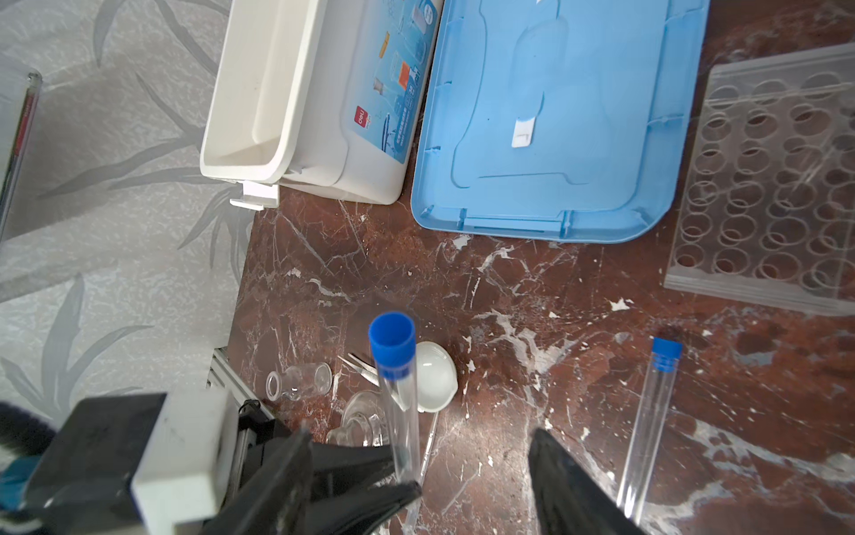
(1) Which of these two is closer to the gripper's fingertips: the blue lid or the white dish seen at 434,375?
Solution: white dish
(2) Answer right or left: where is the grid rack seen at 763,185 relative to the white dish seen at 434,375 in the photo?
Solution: right
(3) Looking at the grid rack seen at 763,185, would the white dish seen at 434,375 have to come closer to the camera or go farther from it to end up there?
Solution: closer
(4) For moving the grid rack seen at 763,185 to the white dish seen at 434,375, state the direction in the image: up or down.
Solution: down
